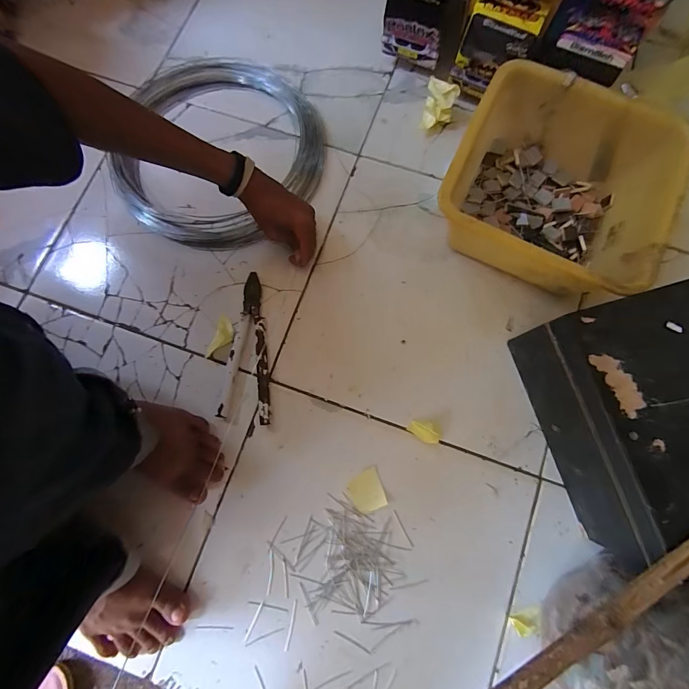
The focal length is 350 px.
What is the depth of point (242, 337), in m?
0.504
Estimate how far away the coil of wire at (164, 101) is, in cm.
57.8
